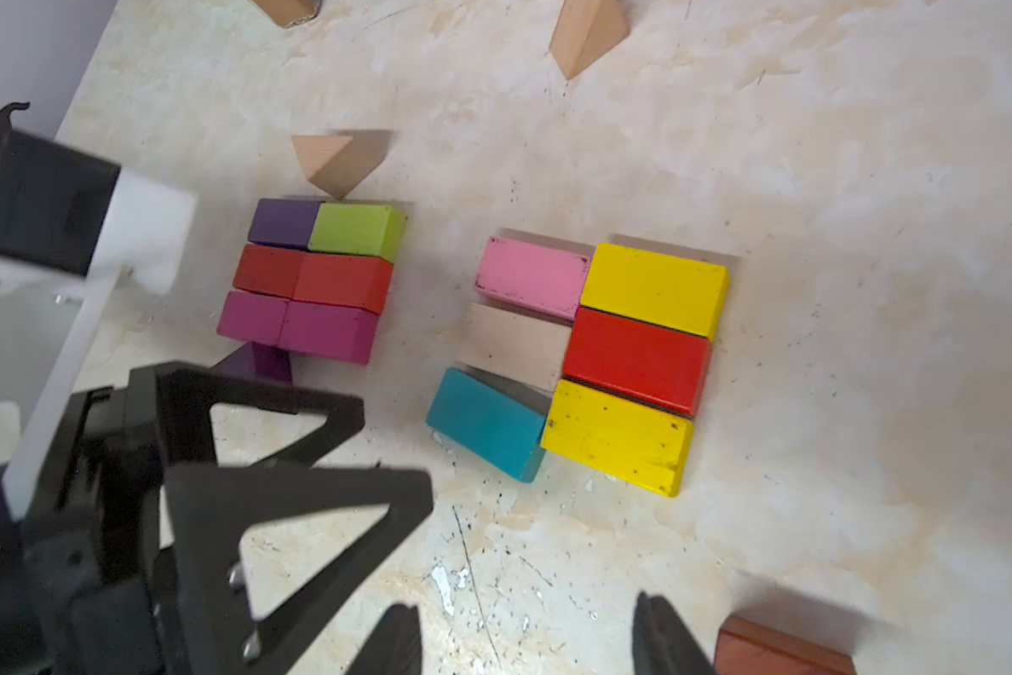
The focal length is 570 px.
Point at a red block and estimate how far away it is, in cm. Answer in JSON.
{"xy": [642, 360], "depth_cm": 25.3}
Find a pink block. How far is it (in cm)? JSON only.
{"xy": [529, 275], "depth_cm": 28.8}
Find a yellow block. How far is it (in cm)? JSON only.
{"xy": [625, 439], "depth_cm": 24.6}
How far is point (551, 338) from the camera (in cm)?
28.9
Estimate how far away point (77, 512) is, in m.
0.144
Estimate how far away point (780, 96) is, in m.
0.273
